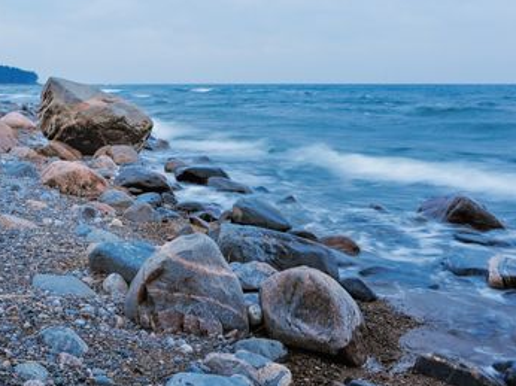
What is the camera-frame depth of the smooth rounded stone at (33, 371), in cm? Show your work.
Edges: (14, 370), (48, 372)
Physical size parallel to the image plane ≈ 12.7 cm
Size in pixels = √((48 − 14)² + (372 − 370)²) = 34 px
Focal length ≈ 580 px
Depth = focal length × physical size ÷ size in pixels = 580 × 12.7 ÷ 34 = 216.6 cm
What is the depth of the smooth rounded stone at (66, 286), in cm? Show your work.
Edges: (31, 284), (92, 289)
Physical size parallel to the image plane ≈ 33.4 cm
Size in pixels = √((92 − 31)² + (289 − 284)²) = 61 px
Depth = focal length × physical size ÷ size in pixels = 580 × 33.4 ÷ 61 = 317.6 cm
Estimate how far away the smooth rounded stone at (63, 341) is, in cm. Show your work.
Edges: (39, 336), (87, 345)
Physical size parallel to the image plane ≈ 20.6 cm
Size in pixels = √((87 − 39)² + (345 − 336)²) = 49 px
Depth = focal length × physical size ÷ size in pixels = 580 × 20.6 ÷ 49 = 243.8 cm
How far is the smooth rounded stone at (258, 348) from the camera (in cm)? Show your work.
Edges: (236, 341), (286, 356)
Physical size parallel to the image plane ≈ 26.1 cm
Size in pixels = √((286 − 236)² + (356 − 341)²) = 52 px
Depth = focal length × physical size ÷ size in pixels = 580 × 26.1 ÷ 52 = 291.1 cm
